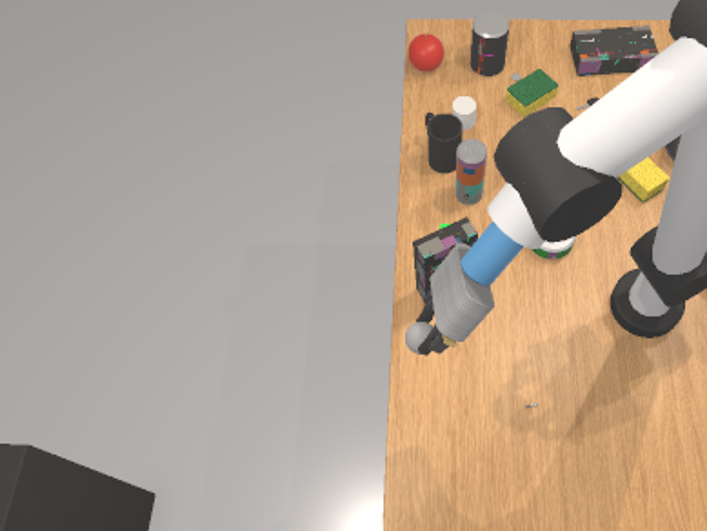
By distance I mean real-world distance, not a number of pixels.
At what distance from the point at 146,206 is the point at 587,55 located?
1658 mm

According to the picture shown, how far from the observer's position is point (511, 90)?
4.183ft

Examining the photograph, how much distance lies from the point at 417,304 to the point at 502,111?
47.0 centimetres

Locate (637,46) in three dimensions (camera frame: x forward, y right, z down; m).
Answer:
(1.286, 0.593, -0.458)

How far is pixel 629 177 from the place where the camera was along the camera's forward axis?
1.149 meters

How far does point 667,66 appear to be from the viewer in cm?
51.7

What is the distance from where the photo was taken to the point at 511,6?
8.814ft

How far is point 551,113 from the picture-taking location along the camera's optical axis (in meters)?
0.614

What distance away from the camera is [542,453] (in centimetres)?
96.0

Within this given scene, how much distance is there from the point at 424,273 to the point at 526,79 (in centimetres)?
53.8

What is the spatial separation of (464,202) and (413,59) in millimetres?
348

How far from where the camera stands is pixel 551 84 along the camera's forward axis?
4.168 feet

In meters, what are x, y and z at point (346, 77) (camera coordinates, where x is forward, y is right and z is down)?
(2.592, -0.017, -0.744)

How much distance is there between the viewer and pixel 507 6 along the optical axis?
105.85 inches

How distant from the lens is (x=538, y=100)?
4.162 feet

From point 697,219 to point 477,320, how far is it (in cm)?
30.2

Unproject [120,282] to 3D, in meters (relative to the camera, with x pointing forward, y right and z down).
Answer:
(2.254, -0.767, 0.062)
